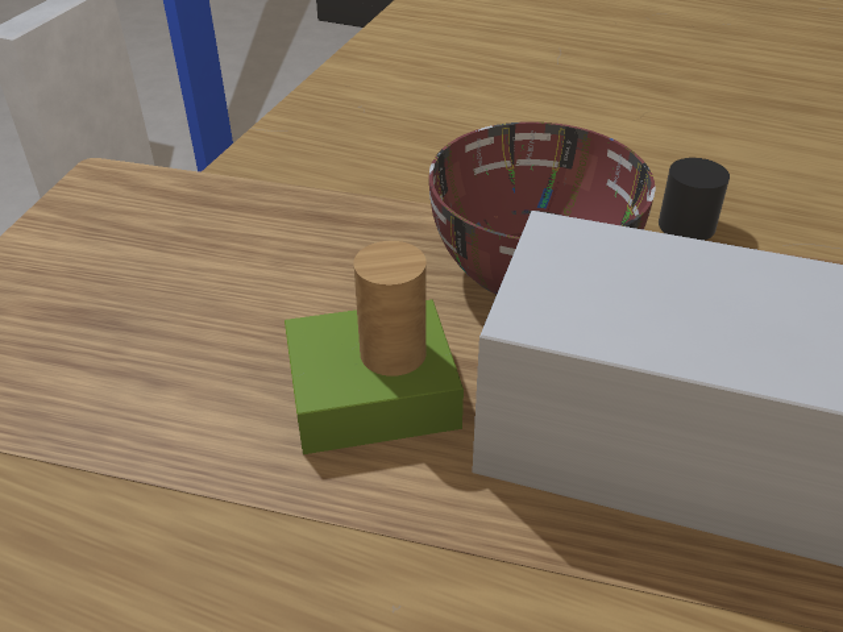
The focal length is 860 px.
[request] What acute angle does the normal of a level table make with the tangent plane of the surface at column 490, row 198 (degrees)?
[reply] 30°
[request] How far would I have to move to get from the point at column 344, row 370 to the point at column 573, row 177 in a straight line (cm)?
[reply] 19.0 cm
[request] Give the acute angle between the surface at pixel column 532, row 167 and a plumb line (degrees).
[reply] 19°
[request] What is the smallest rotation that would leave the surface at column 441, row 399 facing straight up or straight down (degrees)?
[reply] 89°
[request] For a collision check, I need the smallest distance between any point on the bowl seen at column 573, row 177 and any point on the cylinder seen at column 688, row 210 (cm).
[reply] 3.3 cm
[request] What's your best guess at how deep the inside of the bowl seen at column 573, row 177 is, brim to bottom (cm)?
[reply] 5.7 cm
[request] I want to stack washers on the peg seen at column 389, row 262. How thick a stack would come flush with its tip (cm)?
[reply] 5.1 cm
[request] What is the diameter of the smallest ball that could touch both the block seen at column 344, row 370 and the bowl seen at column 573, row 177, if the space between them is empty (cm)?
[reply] 2.6 cm
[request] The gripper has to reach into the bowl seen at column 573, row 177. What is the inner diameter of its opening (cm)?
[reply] 10.9 cm
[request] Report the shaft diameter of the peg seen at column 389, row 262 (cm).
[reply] 3.0 cm
